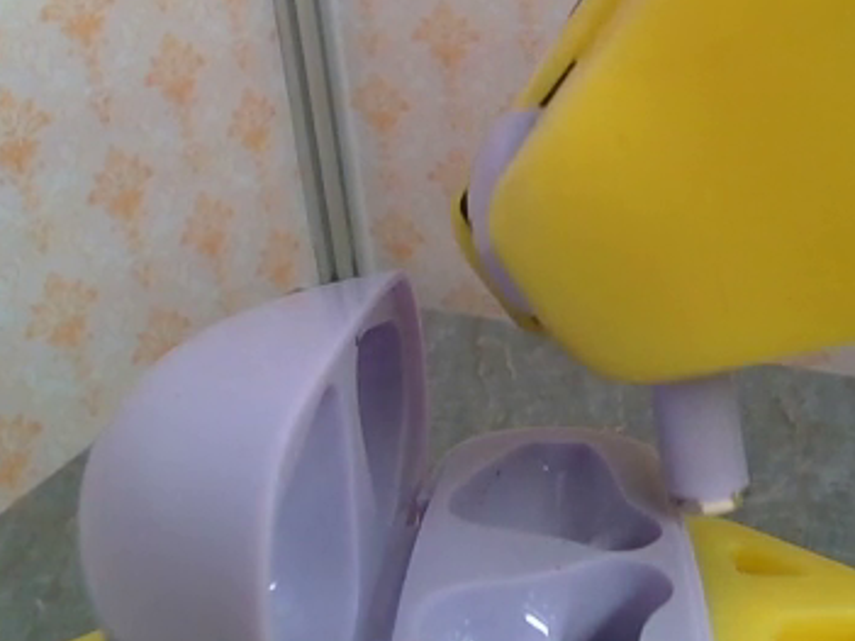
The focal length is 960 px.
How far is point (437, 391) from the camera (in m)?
0.694
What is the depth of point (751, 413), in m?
0.645
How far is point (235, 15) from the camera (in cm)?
75.3
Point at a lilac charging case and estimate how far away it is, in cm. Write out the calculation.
Location: (490, 612)
Opposite edges: (81, 534), (685, 534)
Size in pixels = 685 - 81 = 604 px
True size ≈ 3.9 cm
Distance from the camera = focal length · true size / size in pixels = 960 · 3.9 / 604 = 6.2 cm
